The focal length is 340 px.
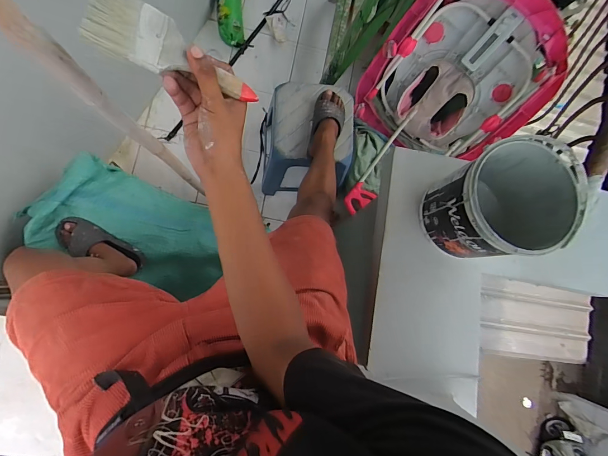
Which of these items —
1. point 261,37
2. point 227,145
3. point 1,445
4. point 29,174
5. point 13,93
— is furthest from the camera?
point 261,37

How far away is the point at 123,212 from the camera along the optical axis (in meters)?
1.116

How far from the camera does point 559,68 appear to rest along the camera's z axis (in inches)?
42.95

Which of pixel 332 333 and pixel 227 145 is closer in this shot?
pixel 227 145

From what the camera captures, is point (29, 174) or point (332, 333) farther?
point (29, 174)

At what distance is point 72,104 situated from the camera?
1.058m

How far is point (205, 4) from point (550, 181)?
5.357ft

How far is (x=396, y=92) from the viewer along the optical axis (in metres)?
1.367

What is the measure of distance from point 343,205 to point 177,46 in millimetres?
1099

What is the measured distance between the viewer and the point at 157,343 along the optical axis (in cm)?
47.2

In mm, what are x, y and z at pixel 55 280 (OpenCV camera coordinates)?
(-394, 84, 531)

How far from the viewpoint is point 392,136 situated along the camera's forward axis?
135.7 cm

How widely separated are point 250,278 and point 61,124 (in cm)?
103.6

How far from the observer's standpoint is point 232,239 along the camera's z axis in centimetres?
39.7

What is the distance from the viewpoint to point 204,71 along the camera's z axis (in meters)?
0.341

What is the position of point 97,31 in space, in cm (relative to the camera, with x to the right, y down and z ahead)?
(-18.2, -17.3, 29.5)

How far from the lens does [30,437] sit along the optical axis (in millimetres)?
559

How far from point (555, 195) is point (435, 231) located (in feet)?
0.635

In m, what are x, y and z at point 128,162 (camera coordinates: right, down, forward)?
(-0.786, -0.292, 1.505)

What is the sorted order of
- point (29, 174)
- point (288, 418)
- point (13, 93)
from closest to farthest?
point (288, 418) < point (13, 93) < point (29, 174)

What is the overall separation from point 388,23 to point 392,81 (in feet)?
0.839

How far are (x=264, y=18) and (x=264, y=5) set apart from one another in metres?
0.083

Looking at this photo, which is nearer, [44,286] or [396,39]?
[44,286]
